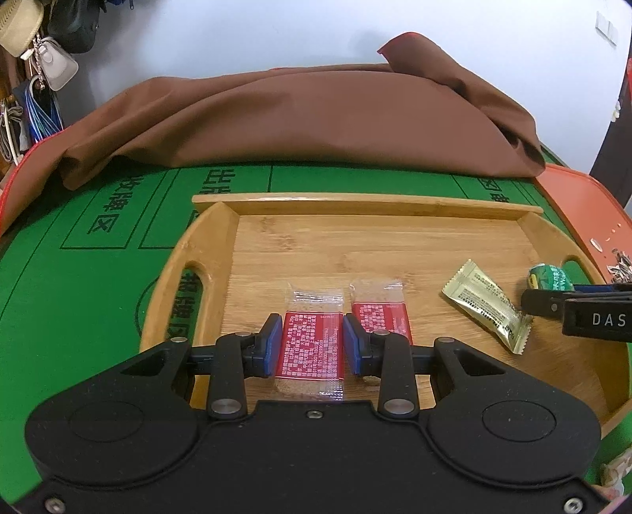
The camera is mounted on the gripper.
I want to know how far the spot at column 329, row 260 is from the camera. (in cm) Digits only.
22.5
Let me know the depth of the spot at column 467, row 389. (in cm) Digits only.
6.2
Which is closer to the camera if you compare the spot at column 160, row 218 and the spot at column 189, row 76?
spot at column 160, row 218
